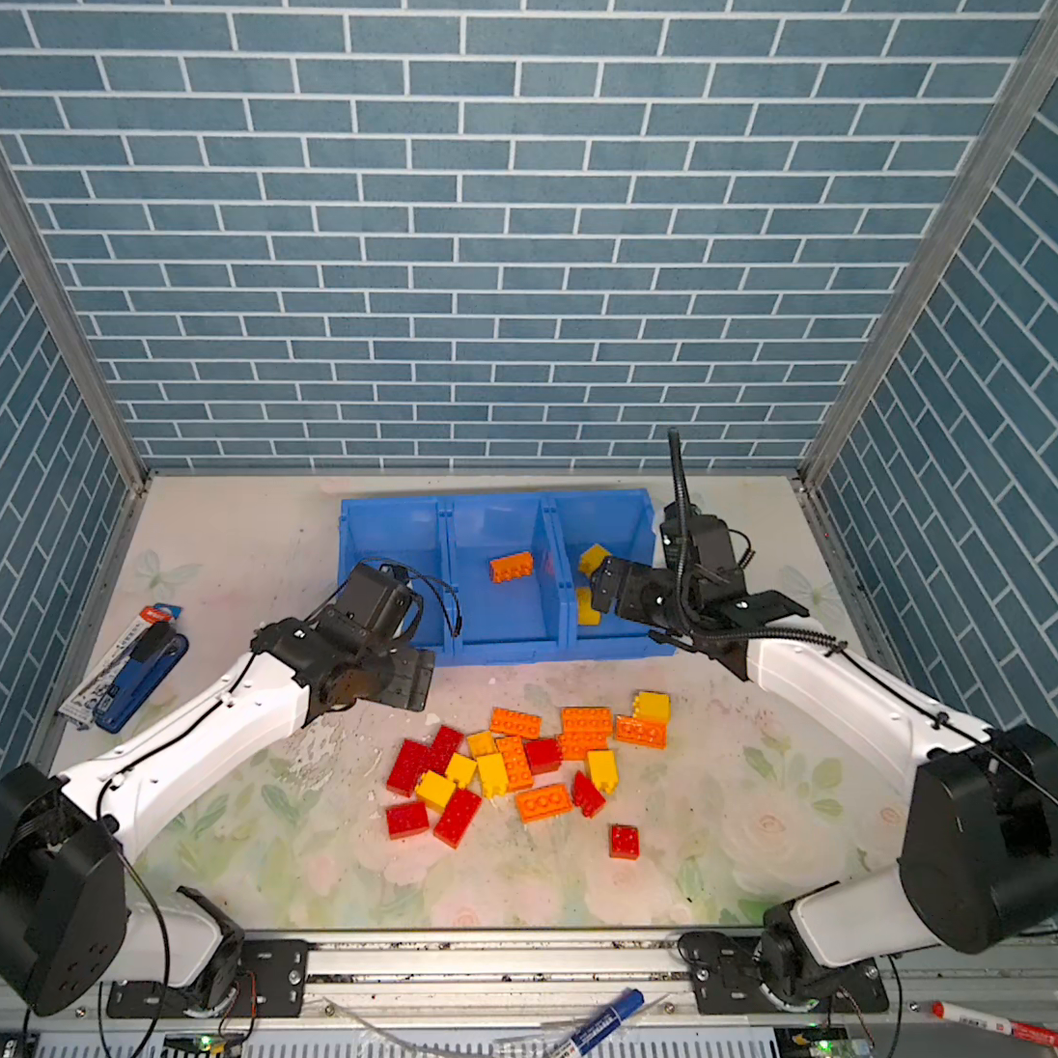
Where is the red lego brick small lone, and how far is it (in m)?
(623, 842), 0.836 m
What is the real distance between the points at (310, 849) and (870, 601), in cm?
92.9
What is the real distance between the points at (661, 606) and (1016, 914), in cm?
38.5
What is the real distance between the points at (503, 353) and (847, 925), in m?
0.823
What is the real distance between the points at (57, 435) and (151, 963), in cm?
76.0
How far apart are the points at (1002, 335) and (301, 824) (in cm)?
103.5
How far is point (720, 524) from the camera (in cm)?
69.1
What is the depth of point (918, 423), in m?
1.016
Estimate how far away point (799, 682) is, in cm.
57.9
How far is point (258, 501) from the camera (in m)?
1.221
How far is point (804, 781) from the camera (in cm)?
90.3
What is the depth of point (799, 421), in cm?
120.4
